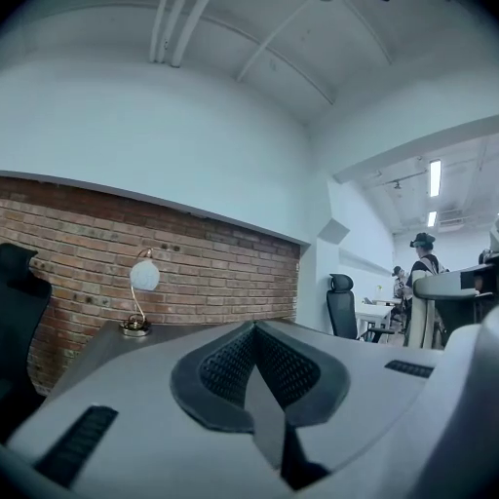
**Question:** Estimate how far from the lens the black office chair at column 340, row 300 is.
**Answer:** 113.1 centimetres

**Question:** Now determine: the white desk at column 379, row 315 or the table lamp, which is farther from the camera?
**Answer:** The white desk

